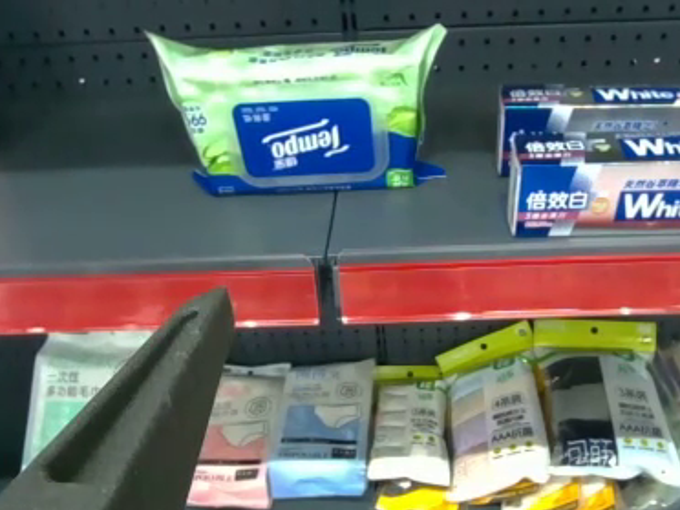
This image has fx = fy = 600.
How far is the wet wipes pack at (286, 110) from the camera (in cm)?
40.7
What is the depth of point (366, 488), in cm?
72.4
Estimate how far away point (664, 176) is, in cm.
36.3
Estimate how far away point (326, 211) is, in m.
0.43
